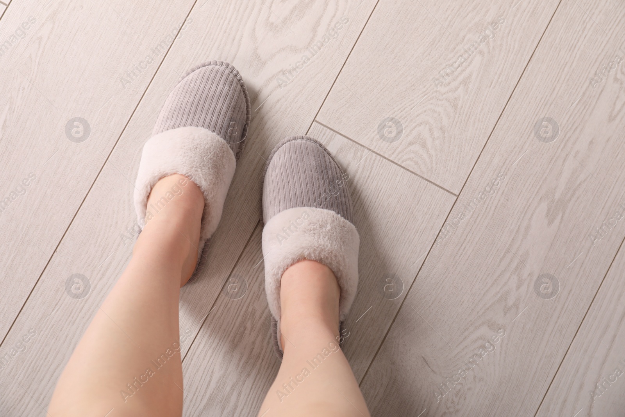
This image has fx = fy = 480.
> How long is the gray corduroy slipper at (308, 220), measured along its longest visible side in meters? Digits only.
0.250
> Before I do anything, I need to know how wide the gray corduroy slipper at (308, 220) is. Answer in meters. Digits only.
0.099
